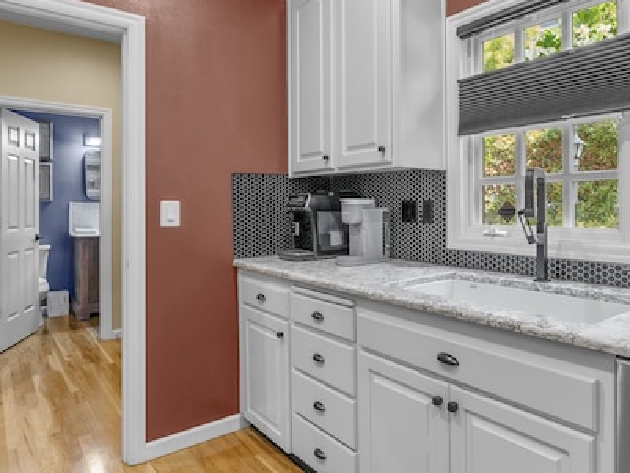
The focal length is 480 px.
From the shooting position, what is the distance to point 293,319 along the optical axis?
7.30 feet

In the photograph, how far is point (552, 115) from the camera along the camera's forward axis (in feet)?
5.73

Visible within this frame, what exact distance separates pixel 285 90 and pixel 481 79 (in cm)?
125

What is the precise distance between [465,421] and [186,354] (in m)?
1.65

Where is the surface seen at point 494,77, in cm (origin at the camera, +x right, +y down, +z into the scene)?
(77, -68, 195)

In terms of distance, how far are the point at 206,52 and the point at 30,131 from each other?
3.11m

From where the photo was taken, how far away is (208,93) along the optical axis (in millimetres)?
2615

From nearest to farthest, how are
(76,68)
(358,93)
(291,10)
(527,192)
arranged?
1. (527,192)
2. (358,93)
3. (291,10)
4. (76,68)

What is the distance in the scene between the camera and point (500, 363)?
1.27m

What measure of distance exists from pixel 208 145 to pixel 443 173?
4.11 feet

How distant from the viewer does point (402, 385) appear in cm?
161

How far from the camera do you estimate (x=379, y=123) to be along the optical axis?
7.07ft

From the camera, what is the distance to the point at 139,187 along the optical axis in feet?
8.01

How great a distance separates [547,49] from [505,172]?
560mm

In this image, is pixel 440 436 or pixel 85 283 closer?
pixel 440 436

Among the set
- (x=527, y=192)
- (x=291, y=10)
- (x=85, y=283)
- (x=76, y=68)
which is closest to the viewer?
(x=527, y=192)

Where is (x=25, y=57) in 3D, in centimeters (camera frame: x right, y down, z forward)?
(-234, -148, 424)

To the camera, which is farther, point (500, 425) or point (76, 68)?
point (76, 68)

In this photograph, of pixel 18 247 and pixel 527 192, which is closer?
pixel 527 192

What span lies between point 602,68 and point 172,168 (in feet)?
6.56

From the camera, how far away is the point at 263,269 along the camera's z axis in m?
2.41

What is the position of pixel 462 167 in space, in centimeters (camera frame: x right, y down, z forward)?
(71, -33, 220)

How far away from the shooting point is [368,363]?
5.77 feet
